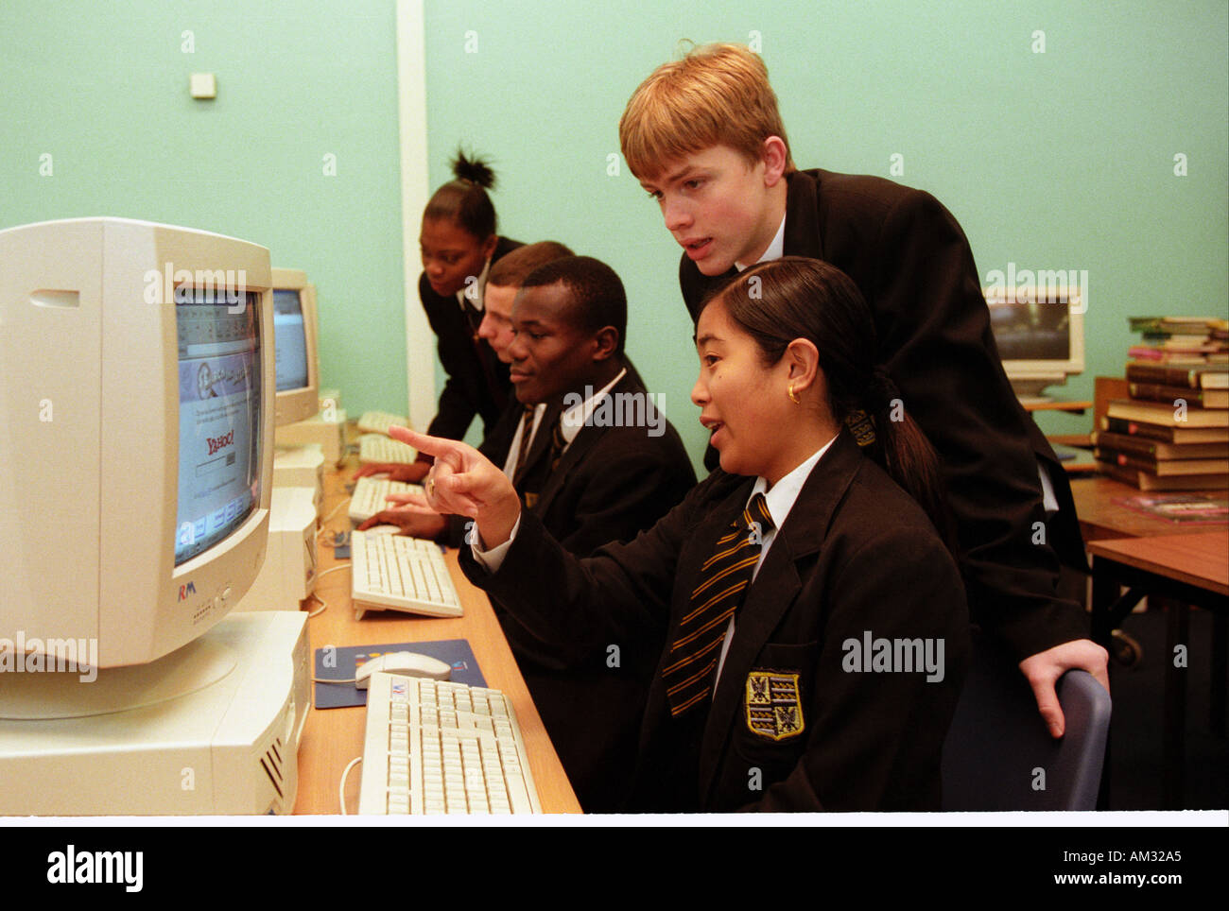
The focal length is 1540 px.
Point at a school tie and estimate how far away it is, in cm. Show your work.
Location: (713, 610)
Edge pixels: (671, 713), (762, 493)
Span in pixels = sqrt((762 - 671)^2 + (713 - 493)^2) = 238 px
True span: about 28.0 cm
Distance = focal length * true span / span in pixels = 1540 * 28.0 / 238 = 181.2 cm
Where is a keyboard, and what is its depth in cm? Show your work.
Location: (442, 750)
Edge pixels: (367, 730), (532, 776)
Span in pixels = sqrt((532 - 367)^2 + (776 - 730)^2) = 171 px
True span: about 18.3 cm
Distance = focal length * true span / span in pixels = 1540 * 18.3 / 171 = 164.8 cm
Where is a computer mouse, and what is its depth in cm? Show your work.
Location: (402, 667)
Edge pixels: (354, 673), (450, 667)
Span in pixels = sqrt((450 - 354)^2 + (673 - 667)^2) = 96 px
True span: about 11.9 cm
Distance = focal length * true span / span in pixels = 1540 * 11.9 / 96 = 190.9 cm
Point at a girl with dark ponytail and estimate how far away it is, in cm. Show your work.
Location: (761, 574)
Edge pixels: (712, 299), (800, 809)
Span in pixels = sqrt((800 - 712)^2 + (809 - 299)^2) = 518 px
True span: about 59.8 cm
Distance = focal length * true span / span in pixels = 1540 * 59.8 / 518 = 177.8 cm
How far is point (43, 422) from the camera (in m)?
1.38
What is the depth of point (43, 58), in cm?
394.0
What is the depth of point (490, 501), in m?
1.76
